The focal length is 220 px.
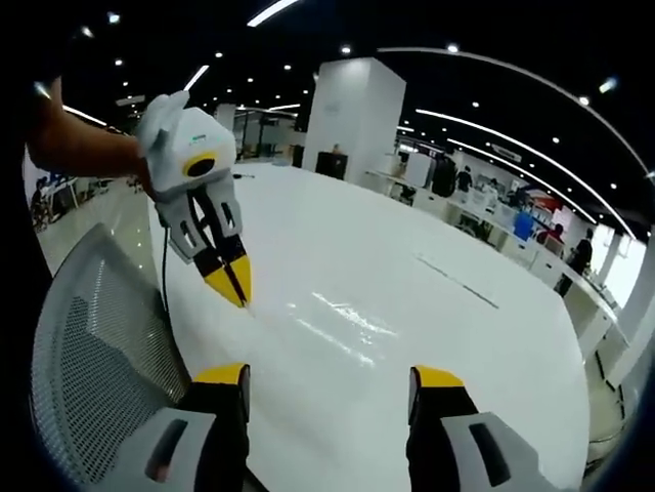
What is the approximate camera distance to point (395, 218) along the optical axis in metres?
0.871

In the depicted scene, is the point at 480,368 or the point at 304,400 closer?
the point at 304,400

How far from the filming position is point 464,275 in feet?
1.805

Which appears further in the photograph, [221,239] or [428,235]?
[428,235]

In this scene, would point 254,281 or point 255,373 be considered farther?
point 254,281

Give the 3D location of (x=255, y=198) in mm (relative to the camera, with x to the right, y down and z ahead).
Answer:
(-278, -250, 775)

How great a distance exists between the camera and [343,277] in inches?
16.93

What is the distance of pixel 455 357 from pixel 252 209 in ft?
2.244

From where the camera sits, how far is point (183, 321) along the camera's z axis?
257 mm

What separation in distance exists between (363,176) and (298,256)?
2.436 m

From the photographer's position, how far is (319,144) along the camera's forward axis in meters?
2.497

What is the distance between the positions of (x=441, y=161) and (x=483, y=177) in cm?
308.2

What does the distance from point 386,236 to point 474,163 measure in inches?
206.13

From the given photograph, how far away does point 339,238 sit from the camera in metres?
0.589

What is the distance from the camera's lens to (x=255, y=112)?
14.367ft

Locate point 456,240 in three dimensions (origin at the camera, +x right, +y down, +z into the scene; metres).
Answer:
(0.566, -0.101, 0.826)

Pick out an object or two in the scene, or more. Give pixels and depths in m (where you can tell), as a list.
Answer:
- clear plastic zip bag (343, 320)
- white table (491, 338): 0.331 m

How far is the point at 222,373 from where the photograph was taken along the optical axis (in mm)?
87
